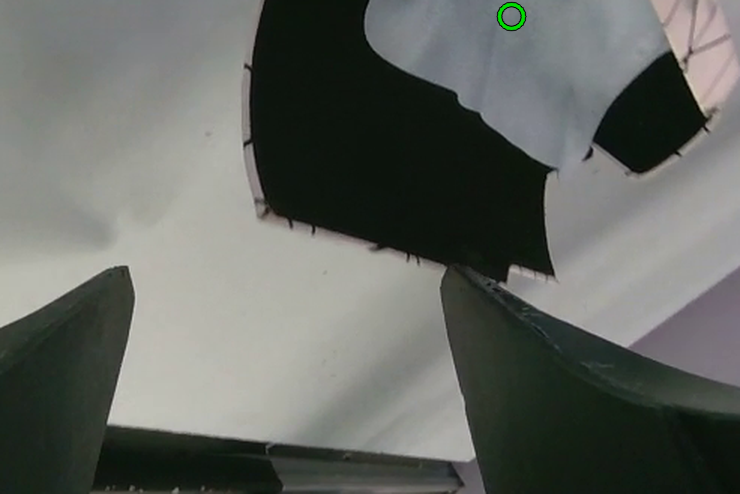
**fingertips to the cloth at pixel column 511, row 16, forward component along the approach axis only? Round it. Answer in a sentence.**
For the fingertips to be even with the cloth at pixel column 511, row 16, the arm must advance 7 cm.

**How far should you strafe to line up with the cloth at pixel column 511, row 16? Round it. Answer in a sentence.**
The TCP must translate sideways to align with the cloth at pixel column 511, row 16, by 7 cm to the right.

